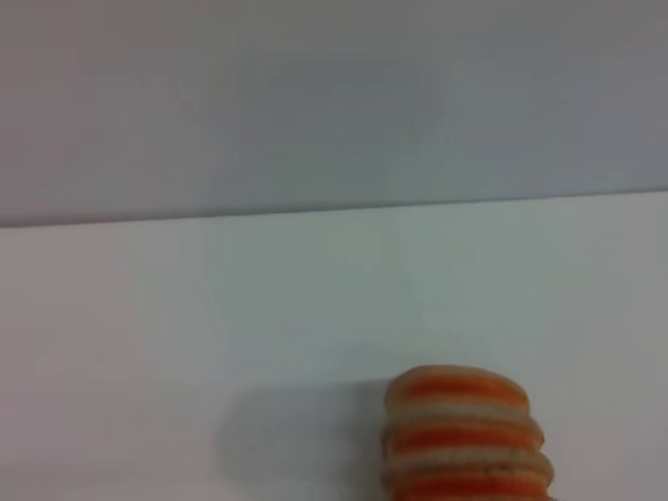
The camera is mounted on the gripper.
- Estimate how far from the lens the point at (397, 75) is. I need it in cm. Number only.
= 27.1
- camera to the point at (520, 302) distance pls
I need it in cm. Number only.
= 30.8
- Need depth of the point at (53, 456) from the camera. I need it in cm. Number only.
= 25.8
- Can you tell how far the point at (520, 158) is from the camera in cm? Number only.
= 32.3
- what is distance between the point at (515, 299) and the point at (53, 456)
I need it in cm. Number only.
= 21.6
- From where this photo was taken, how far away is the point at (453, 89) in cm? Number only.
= 28.1
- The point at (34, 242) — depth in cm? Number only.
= 32.5
